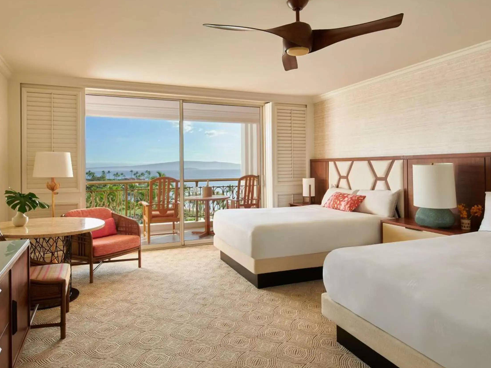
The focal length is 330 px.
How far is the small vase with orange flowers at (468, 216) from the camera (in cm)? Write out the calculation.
Edges: (464, 204), (464, 230)
Actual span: about 26.8 cm
Span in pixels = 230 - 204 = 26 px
Distance from the camera = focal length * actual span / span in pixels = 330 * 26.8 / 26 = 340.2 cm
